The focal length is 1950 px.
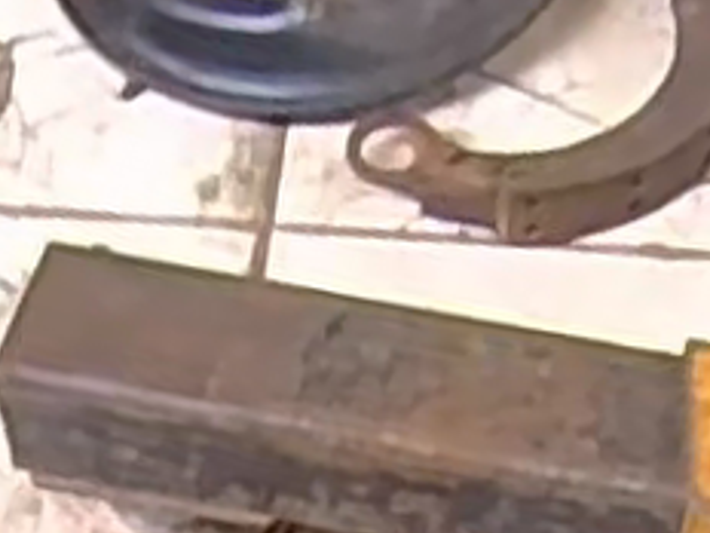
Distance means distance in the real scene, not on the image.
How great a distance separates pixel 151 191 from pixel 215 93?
0.186 feet

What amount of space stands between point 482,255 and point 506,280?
0.02m

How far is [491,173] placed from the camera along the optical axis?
87.4 centimetres

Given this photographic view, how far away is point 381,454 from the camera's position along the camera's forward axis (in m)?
0.64

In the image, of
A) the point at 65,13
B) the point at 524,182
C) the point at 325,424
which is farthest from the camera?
the point at 65,13

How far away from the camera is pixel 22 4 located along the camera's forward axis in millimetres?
982

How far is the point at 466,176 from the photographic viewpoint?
2.866 feet

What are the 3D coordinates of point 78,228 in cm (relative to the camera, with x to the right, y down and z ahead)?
(-12.5, -1.7, 91.1)

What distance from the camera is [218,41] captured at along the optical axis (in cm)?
93.8

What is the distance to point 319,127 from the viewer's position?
3.031 feet

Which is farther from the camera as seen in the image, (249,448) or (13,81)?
(13,81)

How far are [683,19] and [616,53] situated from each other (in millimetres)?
38

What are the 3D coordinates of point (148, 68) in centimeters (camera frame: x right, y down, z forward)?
(-9.7, -9.3, 94.8)

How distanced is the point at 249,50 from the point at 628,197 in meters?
0.19

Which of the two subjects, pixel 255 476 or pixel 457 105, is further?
pixel 457 105

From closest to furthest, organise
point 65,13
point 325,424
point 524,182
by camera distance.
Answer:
1. point 325,424
2. point 524,182
3. point 65,13

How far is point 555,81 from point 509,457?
34.9 cm

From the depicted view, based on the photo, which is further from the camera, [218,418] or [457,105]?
[457,105]

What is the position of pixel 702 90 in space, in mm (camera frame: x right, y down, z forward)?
(163, -83, 910)

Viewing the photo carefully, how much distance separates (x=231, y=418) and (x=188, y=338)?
0.120ft

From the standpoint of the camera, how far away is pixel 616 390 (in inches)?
25.43

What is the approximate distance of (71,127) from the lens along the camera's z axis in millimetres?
941

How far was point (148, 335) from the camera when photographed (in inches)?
26.39
